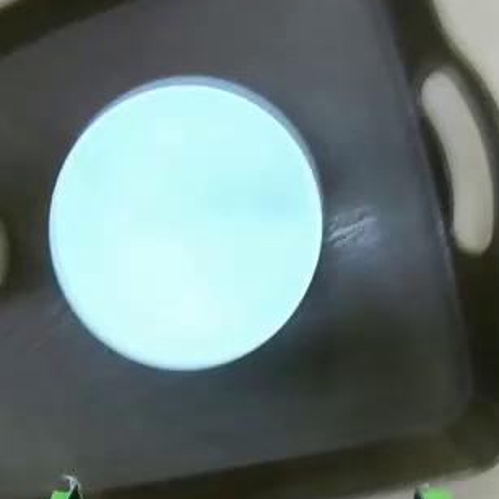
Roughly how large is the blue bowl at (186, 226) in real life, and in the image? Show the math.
True size ~ 11.8 cm
Edges: (186, 78), (186, 369)
Size in pixels = 369 - 78 = 291 px
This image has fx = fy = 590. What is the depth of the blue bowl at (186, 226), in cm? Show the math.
Distance = focal length * true size / size in pixels = 590 * 11.8 / 291 = 23.9 cm
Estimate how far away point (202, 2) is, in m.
0.258
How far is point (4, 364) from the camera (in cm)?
32.1
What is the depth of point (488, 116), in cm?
22.2
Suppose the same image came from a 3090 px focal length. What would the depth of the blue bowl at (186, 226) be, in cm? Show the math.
Distance = focal length * true size / size in pixels = 3090 * 11.8 / 291 = 125.3 cm
